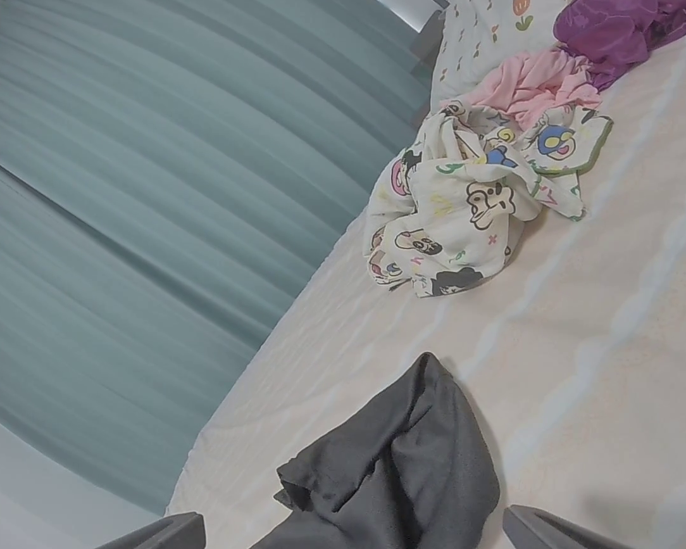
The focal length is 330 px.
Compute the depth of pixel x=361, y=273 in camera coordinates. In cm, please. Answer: 61.4 centimetres.
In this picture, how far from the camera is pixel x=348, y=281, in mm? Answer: 663 millimetres.
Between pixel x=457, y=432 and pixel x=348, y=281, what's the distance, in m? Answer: 0.508 metres.
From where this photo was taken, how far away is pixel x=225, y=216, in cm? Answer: 146.2 centimetres.
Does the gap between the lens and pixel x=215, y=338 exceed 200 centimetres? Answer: Nope.
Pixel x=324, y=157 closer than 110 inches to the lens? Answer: Yep.
